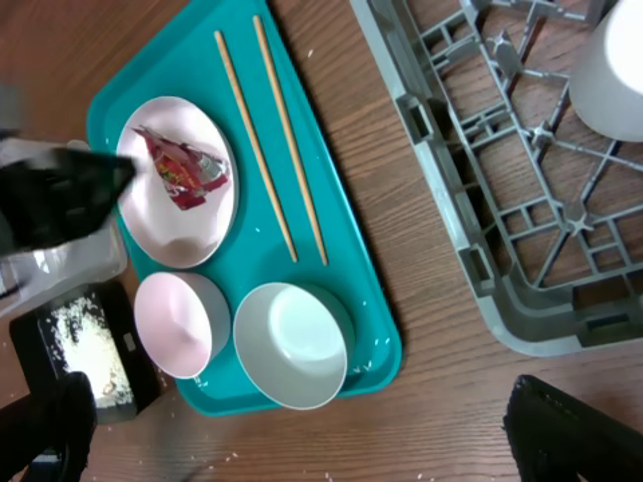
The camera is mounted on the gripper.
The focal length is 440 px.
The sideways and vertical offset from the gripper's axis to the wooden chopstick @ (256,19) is 0.04 m left and 0.09 m up.
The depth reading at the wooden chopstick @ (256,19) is 0.40 m.
